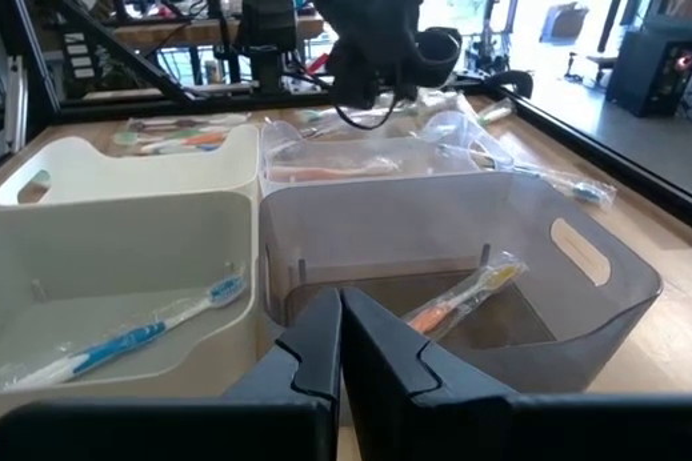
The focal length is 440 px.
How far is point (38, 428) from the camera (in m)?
0.04
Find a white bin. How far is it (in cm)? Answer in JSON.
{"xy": [82, 175], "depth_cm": 41.3}
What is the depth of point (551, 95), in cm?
322.0
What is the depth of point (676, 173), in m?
2.19
